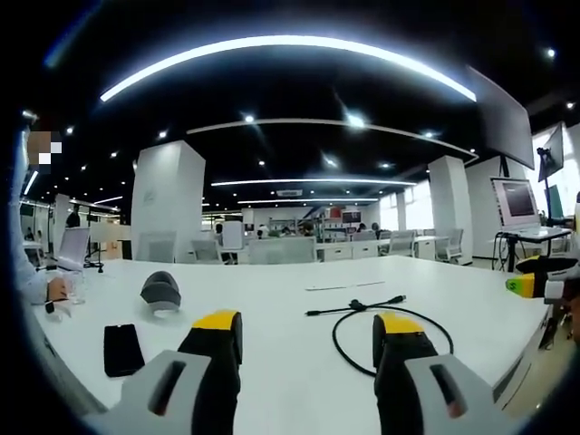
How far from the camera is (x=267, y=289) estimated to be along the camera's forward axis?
669 millimetres

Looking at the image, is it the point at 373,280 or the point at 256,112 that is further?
the point at 256,112

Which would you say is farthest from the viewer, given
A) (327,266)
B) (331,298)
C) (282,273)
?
(327,266)

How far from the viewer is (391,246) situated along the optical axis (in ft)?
8.70

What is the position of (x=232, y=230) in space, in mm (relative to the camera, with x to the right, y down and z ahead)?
(-1031, 106, 2639)

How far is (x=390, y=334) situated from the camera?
0.256 ft

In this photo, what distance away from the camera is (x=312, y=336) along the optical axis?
1.055 ft

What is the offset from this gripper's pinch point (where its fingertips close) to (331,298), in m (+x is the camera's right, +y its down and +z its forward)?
(0.086, 0.177, 0.420)

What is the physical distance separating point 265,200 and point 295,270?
15.971 ft

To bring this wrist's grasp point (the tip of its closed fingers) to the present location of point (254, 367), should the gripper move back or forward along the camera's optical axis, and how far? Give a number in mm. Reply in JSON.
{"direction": "forward", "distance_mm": 95}

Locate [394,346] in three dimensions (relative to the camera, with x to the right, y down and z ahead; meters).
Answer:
(0.043, 0.058, 0.068)

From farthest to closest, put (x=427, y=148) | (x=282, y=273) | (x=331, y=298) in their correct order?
(x=427, y=148) > (x=282, y=273) > (x=331, y=298)

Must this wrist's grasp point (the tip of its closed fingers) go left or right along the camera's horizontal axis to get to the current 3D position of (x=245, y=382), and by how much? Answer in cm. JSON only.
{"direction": "left", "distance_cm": 7.6}

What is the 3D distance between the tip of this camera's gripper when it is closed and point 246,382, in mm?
188

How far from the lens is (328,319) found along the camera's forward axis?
1.306 ft

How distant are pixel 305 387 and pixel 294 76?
2.90 m

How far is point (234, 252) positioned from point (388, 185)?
17.481ft

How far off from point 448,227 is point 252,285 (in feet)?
15.06

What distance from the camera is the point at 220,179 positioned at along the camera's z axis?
17.494 ft

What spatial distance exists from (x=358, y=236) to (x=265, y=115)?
3.48 m

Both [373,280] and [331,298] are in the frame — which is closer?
[331,298]

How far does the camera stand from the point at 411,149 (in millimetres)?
3950

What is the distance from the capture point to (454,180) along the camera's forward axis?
3.36 meters

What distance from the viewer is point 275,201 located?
18.713 feet

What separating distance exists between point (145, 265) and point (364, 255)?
2.66 m

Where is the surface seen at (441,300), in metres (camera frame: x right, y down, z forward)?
(0.375, 0.209, 0.387)

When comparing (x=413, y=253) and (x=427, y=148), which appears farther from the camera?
(x=427, y=148)
